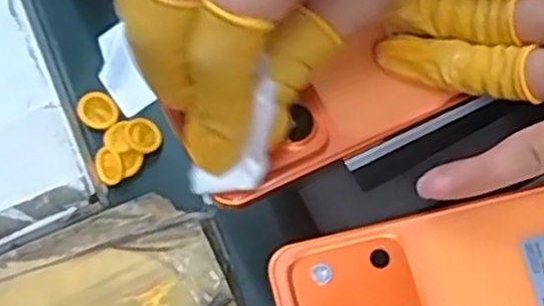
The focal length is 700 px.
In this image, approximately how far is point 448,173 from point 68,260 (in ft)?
0.774

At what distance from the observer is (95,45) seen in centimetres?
44.6

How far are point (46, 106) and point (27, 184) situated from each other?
4.6 cm

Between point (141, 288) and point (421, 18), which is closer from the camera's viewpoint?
point (421, 18)

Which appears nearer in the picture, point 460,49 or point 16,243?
point 460,49

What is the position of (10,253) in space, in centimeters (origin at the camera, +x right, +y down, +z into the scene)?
(-13.7, 5.4, 39.2)

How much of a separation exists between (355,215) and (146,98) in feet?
0.694

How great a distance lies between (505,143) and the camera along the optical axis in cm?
22.3

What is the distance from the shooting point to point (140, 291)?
37.5cm

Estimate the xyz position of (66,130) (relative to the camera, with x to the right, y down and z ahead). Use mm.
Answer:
(-110, -11, 405)

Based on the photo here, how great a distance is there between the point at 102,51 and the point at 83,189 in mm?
91

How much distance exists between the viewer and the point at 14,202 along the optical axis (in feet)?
1.301

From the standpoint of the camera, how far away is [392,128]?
0.258 m

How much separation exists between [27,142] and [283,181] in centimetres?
21.1

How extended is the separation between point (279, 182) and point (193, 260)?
0.466ft

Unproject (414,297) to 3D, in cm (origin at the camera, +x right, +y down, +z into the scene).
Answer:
(4.7, 4.8, 22.6)

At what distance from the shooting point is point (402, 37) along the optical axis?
260mm

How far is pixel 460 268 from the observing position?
231mm

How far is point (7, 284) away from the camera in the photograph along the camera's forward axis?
388 mm

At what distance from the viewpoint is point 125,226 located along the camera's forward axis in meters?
0.386
